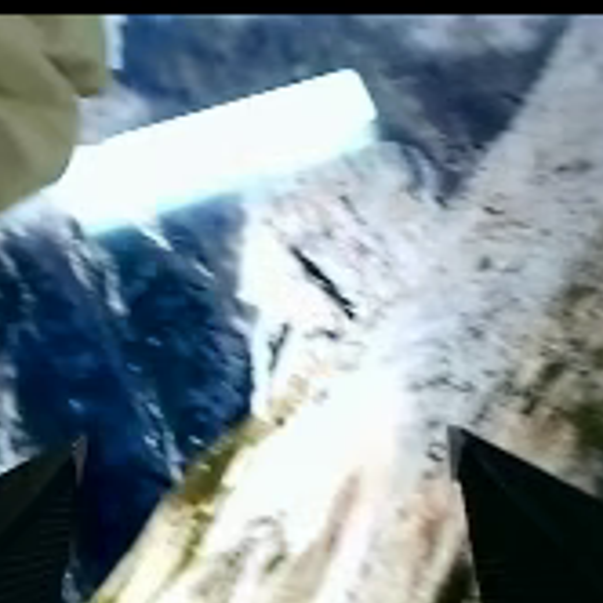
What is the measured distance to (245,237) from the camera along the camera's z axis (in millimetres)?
408

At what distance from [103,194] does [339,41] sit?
146mm

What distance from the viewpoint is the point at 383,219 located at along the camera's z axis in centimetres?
43.1

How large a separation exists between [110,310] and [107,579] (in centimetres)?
11.4

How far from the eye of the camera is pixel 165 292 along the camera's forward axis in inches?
15.24

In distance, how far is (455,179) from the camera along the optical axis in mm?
443

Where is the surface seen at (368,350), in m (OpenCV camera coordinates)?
(0.031, 0.023, 0.402)

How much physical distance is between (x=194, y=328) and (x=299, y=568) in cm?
11.2

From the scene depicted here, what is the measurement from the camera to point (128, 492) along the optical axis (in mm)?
358

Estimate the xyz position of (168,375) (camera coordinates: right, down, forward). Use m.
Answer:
(-0.058, 0.032, 0.376)

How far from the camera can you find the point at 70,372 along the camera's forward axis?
1.198 feet

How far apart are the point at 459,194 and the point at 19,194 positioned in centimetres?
21.2

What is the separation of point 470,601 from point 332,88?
0.811 feet

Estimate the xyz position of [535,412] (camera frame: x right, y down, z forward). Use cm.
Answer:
(10.7, 5.1, 40.4)

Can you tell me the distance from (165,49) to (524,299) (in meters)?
0.210

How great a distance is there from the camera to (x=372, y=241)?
0.425 metres

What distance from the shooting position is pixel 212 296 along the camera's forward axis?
1.290 feet

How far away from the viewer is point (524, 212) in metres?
0.442
